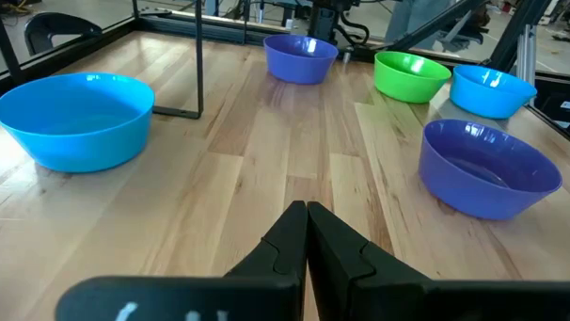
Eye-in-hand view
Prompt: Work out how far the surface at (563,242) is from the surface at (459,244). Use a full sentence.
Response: The direct distance between the surface at (563,242) and the surface at (459,244) works out to 10.5 cm.

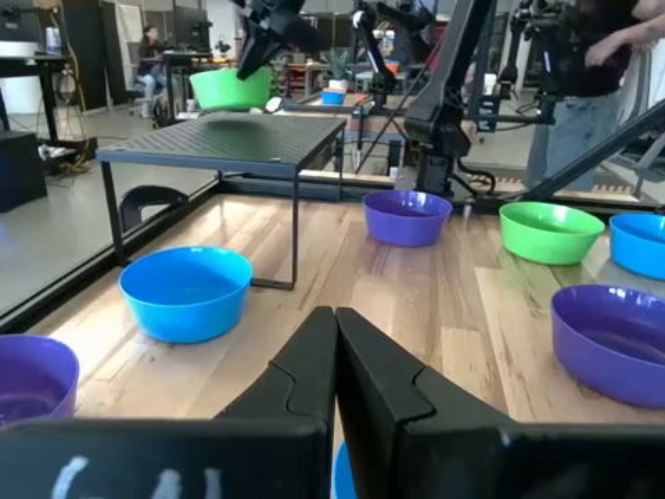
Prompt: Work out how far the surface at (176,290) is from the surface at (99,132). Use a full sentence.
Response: The direct distance between the surface at (176,290) and the surface at (99,132) works out to 403.6 cm.

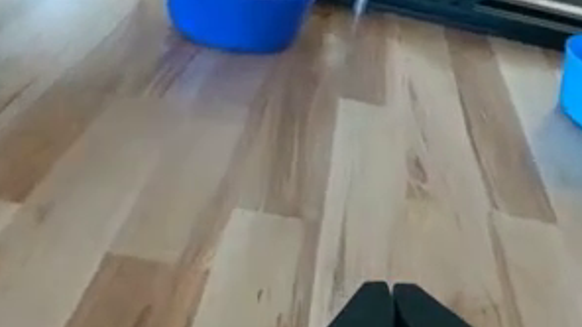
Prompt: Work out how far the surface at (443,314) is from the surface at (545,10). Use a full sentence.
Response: The direct distance between the surface at (443,314) and the surface at (545,10) works out to 61.3 cm.

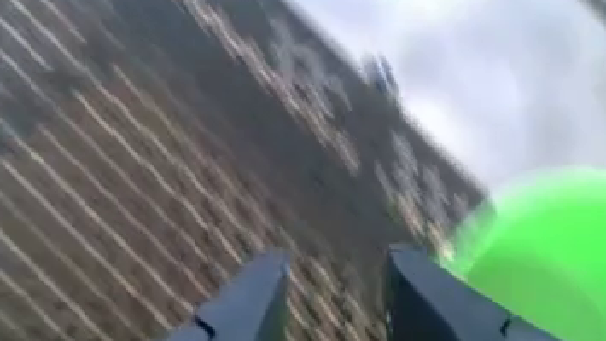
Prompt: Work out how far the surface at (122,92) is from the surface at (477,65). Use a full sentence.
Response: The direct distance between the surface at (122,92) and the surface at (477,65) works out to 128.2 cm.

